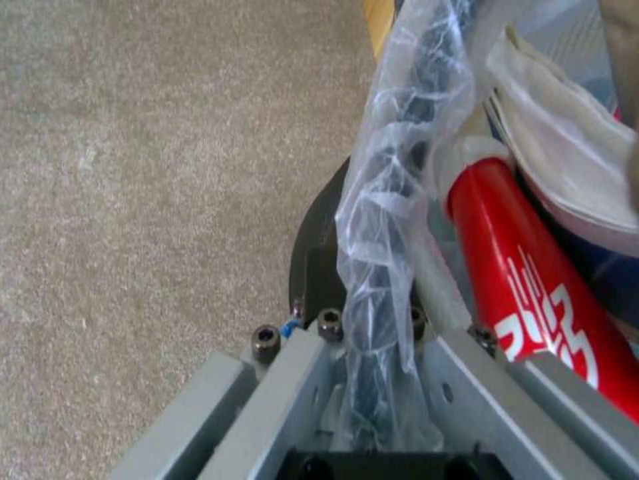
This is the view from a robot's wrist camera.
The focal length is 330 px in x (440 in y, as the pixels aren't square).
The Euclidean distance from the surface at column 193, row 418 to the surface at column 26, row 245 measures 16.8 inches.
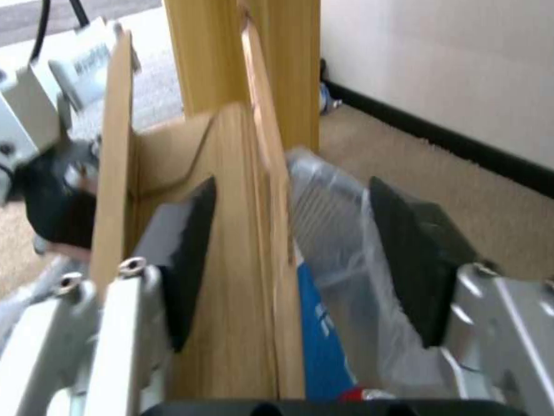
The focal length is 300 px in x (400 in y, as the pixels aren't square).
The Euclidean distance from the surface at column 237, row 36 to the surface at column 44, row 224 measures 24.8 inches.
